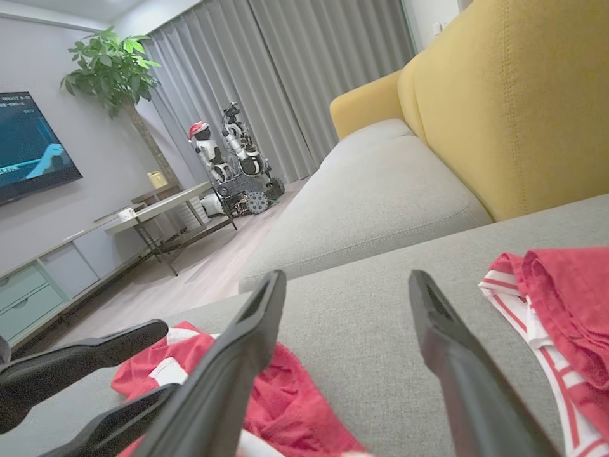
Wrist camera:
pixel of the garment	column 298, row 406
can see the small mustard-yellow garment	No.
